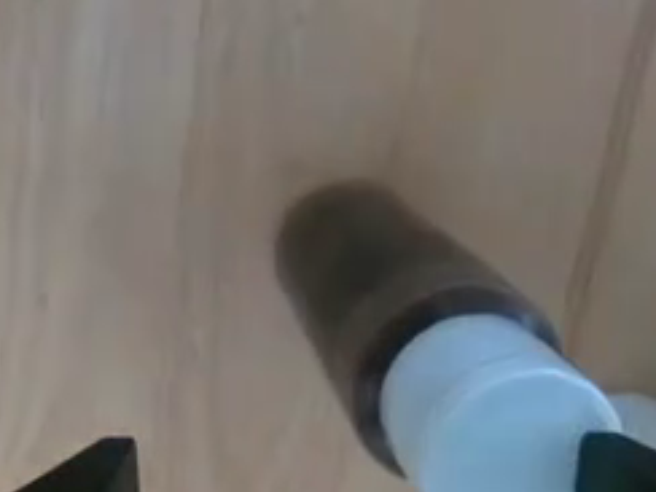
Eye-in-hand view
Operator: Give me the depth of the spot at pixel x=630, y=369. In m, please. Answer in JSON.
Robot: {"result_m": 0.216}
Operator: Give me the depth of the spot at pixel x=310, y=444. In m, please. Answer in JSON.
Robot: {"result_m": 0.211}
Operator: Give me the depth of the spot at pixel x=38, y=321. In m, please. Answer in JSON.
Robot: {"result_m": 0.196}
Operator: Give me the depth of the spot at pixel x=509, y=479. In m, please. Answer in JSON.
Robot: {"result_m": 0.109}
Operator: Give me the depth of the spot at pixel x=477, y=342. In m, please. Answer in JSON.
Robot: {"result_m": 0.116}
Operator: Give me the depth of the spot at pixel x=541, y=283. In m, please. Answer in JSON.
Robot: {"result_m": 0.209}
